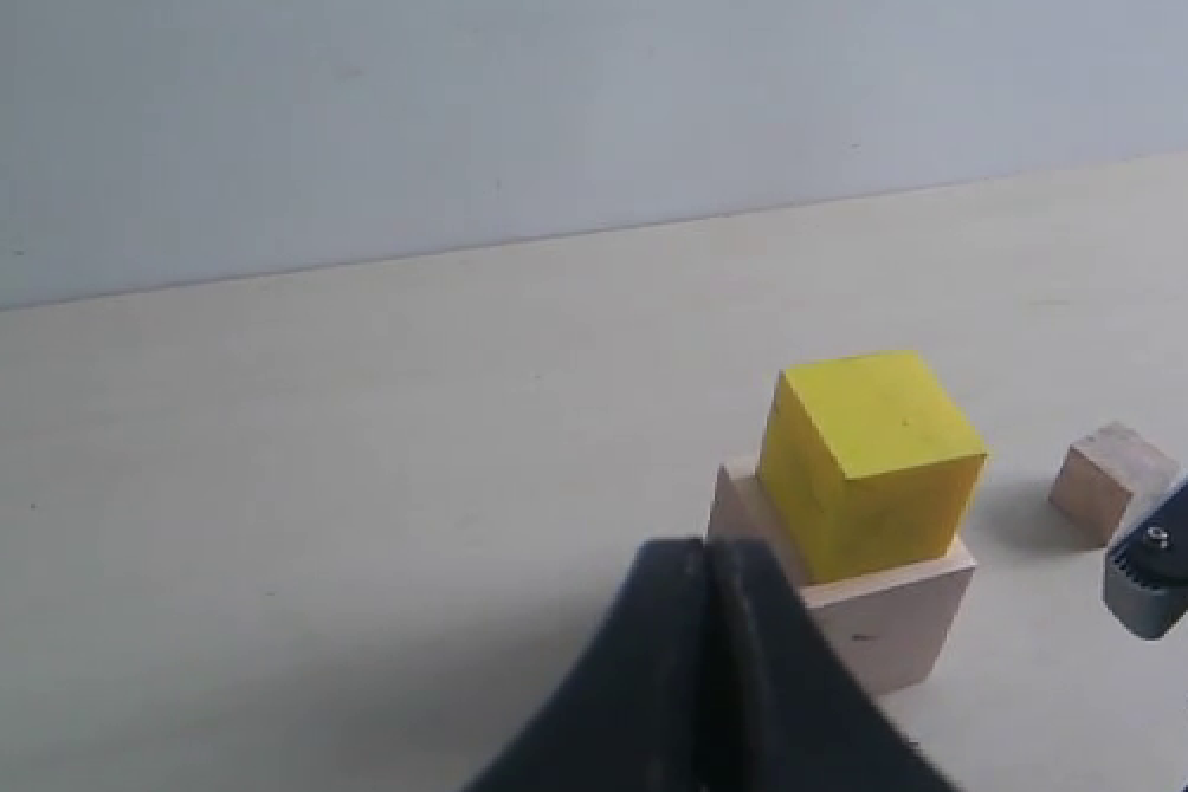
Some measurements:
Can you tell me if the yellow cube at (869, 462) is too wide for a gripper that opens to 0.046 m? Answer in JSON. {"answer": true}
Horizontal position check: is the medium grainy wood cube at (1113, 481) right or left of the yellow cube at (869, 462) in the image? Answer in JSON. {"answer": "right"}
